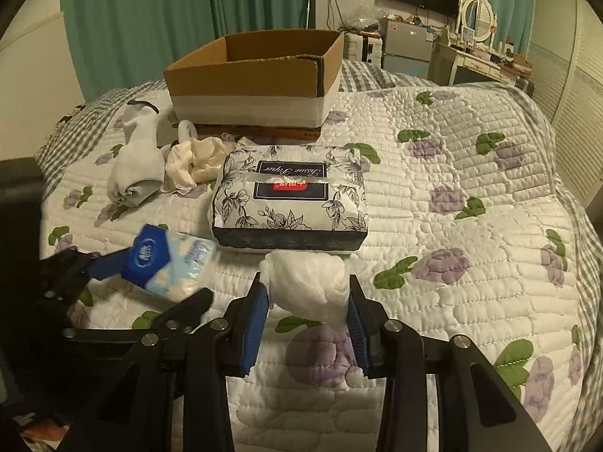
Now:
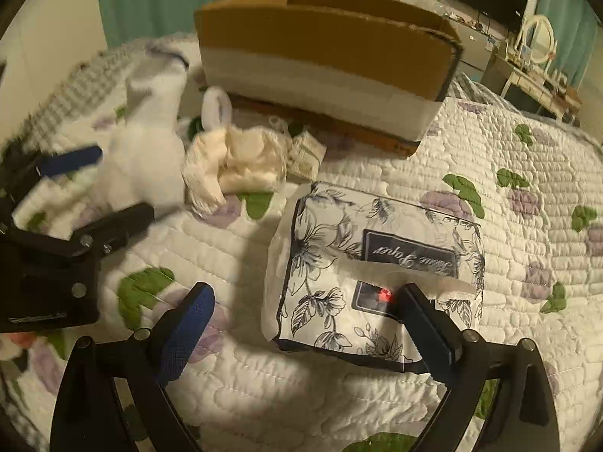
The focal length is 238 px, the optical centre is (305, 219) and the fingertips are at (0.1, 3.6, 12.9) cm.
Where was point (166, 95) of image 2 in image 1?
[146, 125]
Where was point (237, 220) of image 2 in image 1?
[204, 193]
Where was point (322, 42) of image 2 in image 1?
[242, 81]
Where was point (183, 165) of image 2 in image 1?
[164, 163]
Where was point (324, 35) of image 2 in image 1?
[242, 76]
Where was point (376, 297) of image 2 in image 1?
[268, 189]
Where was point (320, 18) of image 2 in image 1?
[237, 67]
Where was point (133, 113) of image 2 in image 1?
[128, 141]
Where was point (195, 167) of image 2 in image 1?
[173, 164]
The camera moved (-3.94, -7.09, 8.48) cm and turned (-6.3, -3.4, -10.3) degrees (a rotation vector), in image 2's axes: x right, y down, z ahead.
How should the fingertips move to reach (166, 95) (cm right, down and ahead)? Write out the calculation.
Same point in image 1: (146, 125)
Lens distortion: too large to triangulate
Depth ~ 12.7 cm
Right of the camera ~ -9.6 cm
Down from the camera ~ -8.5 cm
Offset = (right, down, depth) - fingertips = (-9.6, -8.5, 12.7) - (0.1, 3.6, 12.9) = (-9.7, -12.1, -0.2) cm
If I closed now, would that point be between the fingertips? no
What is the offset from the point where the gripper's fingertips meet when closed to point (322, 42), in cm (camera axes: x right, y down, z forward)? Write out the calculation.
Same point in image 1: (242, 81)
Lens distortion: too large to triangulate
Depth ~ 12.7 cm
Right of the camera ~ 1.1 cm
Down from the camera ~ -11.8 cm
Offset = (right, down, depth) - fingertips = (1.1, -11.8, 12.7) - (0.1, 3.6, 12.9) = (1.0, -15.4, -0.2) cm
If I closed now, would that point be between the fingertips? no
